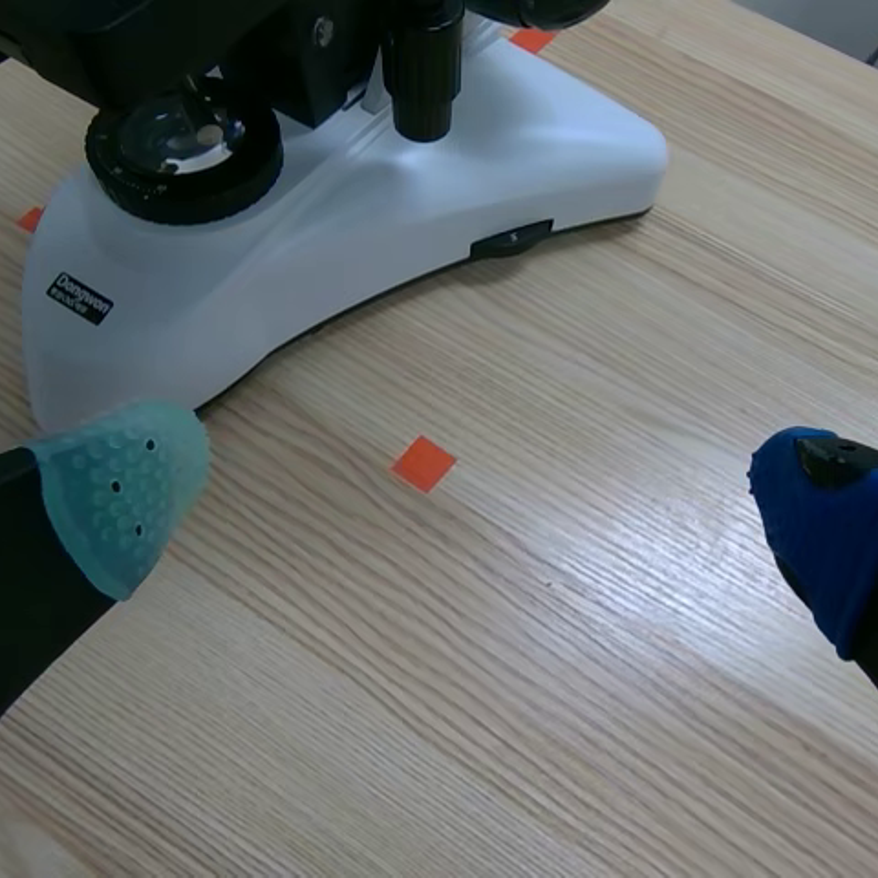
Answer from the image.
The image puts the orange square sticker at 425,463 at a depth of two hundred ninety-four millimetres.
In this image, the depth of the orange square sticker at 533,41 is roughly four hundred twenty-one millimetres.
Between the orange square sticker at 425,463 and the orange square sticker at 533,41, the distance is two hundred eighty millimetres.
